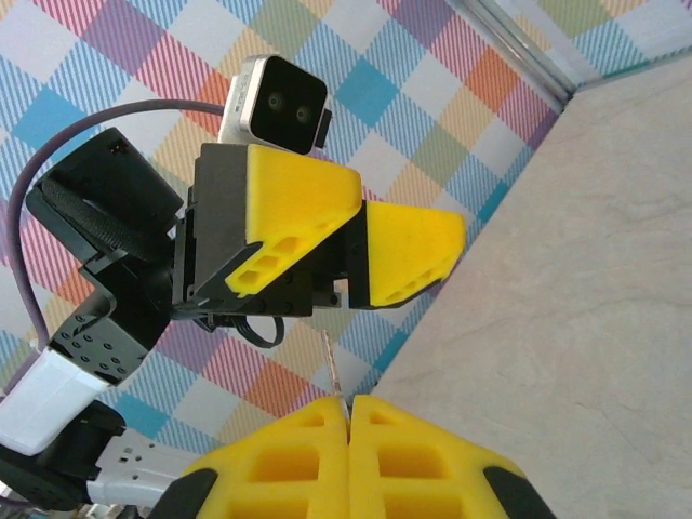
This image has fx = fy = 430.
Along the camera's viewing axis, the plaid wall @ (x=454, y=97) is 0.78m out.
The camera sees the spot at (x=622, y=441) at a depth of 0.35m.
The depth at the spot at (x=608, y=308) is 0.44m.
The direct distance between the spot at (x=242, y=138) and the spot at (x=254, y=320) works out to 0.56m.
The depth at the spot at (x=385, y=431) is 0.07m.
The spot at (x=608, y=308) and the plaid wall @ (x=454, y=97) are 0.49m apart.
The estimated depth of the spot at (x=529, y=278) from the camera is 0.57m.
The vector from the spot at (x=16, y=78) to the spot at (x=385, y=431) has a length of 0.78m.
